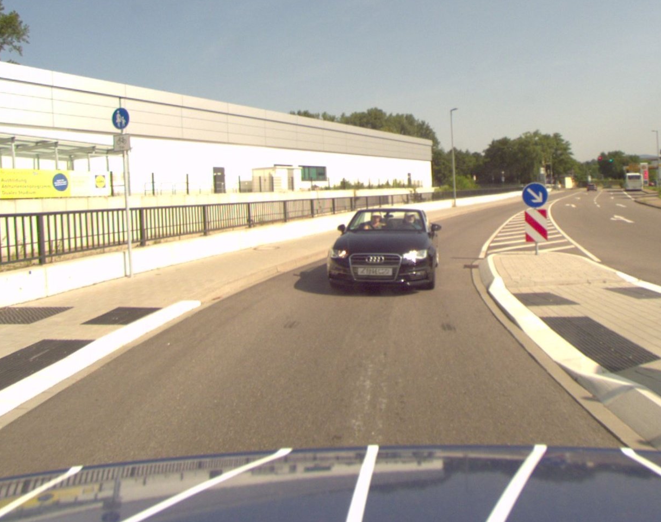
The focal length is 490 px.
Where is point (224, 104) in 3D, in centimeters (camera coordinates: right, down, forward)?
(-768, -1161, 3606)

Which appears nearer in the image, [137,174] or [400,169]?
[137,174]

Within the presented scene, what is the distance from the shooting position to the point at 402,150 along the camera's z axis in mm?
61071

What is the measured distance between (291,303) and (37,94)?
2452 cm

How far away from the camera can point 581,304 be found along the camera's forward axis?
292 inches

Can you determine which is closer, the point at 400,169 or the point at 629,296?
the point at 629,296

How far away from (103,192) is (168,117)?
42.4 ft

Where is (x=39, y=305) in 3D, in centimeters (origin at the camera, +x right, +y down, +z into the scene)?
(-435, 62, 805)

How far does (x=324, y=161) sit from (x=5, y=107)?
27513mm

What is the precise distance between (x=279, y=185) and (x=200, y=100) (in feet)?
26.2

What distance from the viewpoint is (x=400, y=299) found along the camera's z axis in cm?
834

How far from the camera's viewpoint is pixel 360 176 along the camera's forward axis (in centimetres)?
5317

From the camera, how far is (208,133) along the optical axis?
3512cm

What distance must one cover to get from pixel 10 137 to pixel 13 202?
4.58 metres

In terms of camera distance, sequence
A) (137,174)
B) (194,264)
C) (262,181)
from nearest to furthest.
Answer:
(194,264) < (137,174) < (262,181)

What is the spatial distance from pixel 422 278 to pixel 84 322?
4962 mm

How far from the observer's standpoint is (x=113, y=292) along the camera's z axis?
357 inches

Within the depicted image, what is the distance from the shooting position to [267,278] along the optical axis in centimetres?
1006

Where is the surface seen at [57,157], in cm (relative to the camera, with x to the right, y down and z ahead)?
(-1434, -559, 2719)

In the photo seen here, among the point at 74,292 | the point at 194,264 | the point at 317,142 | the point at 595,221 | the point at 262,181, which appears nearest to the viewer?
the point at 74,292

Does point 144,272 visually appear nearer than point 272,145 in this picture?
Yes

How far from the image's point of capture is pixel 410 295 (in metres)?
8.62

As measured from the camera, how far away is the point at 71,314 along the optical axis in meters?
7.66
